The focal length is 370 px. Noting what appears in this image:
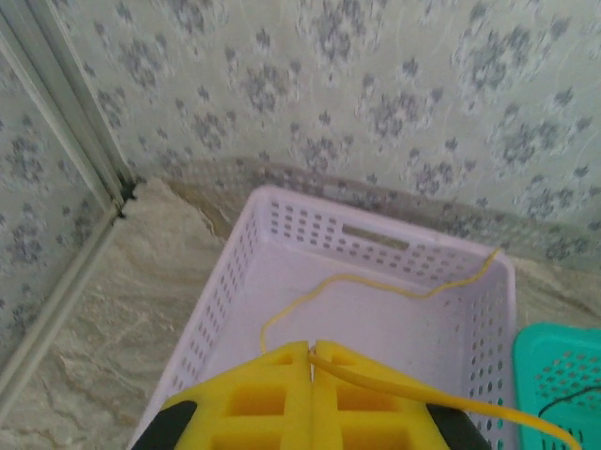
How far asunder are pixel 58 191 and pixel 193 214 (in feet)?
0.472

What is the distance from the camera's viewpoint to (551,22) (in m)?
0.235

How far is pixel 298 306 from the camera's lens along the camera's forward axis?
380 mm

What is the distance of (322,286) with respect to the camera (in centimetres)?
39.2

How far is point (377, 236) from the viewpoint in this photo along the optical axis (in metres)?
0.375

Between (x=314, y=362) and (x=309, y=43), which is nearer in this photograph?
(x=314, y=362)

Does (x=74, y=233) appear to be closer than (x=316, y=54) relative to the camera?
No

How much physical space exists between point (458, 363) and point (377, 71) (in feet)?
0.926

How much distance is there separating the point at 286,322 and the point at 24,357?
0.249 m

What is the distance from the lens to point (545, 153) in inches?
12.39

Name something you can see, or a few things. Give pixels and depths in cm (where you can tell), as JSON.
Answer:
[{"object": "thin yellow wire", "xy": [375, 284]}, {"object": "lavender perforated plastic basket", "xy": [235, 253], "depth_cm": 33.8}]

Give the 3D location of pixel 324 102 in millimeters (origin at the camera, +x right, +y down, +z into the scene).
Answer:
(17, -108, 323)

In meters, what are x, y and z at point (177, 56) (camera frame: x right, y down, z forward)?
(-0.110, -0.146, 0.316)

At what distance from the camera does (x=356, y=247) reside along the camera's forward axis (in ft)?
1.277

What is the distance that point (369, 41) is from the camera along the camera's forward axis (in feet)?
0.887

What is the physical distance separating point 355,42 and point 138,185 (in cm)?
32.9

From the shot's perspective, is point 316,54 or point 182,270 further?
point 182,270

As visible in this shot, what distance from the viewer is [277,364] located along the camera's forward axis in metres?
0.078
